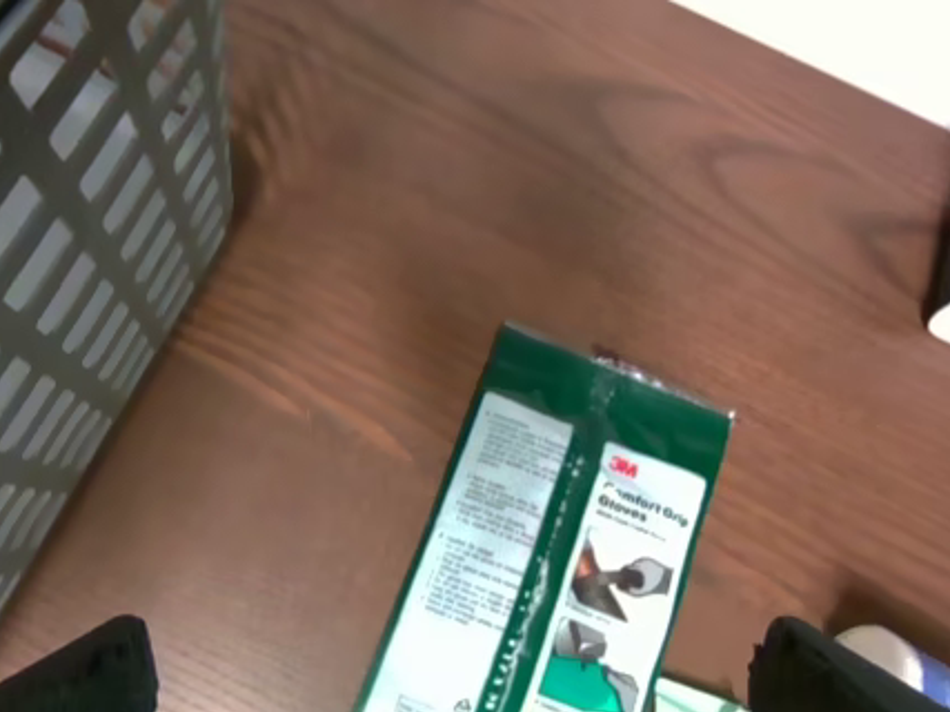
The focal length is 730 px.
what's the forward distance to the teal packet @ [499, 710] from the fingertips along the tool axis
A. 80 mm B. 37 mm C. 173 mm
C

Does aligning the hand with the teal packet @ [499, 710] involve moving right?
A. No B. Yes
B

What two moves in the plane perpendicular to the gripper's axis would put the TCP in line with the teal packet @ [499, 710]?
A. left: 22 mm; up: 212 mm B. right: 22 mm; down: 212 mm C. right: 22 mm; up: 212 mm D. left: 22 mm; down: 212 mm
B

